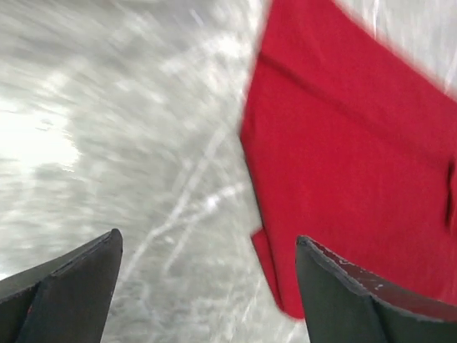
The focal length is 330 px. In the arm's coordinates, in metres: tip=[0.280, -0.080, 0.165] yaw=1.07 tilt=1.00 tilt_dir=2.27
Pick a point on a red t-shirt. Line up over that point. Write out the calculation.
Red t-shirt: pixel (369, 163)
Spot straight below the gripper: (127, 224)
Offset right in the image ≈ 0.306 m
Offset up in the image ≈ 0.078 m
Image right, in the arm's axes = (cos(yaw), sin(yaw)) = (cos(1.07), sin(1.07)) = (0.480, 0.877)
Image up, in the arm's axes = (-sin(yaw), cos(yaw)) = (-0.877, 0.480)
Move = offset right * image right + offset up * image up = 0.306 * (0.480, 0.877) + 0.078 * (-0.877, 0.480) = (0.078, 0.306) m
Goal = tip + move = (0.280, -0.080) + (0.078, 0.306) = (0.358, 0.226) m
Distance to move = sqrt(0.078^2 + 0.306^2) = 0.316 m
Lined up before the move (within 0.02 m)? 0.316 >= 0.02, so no
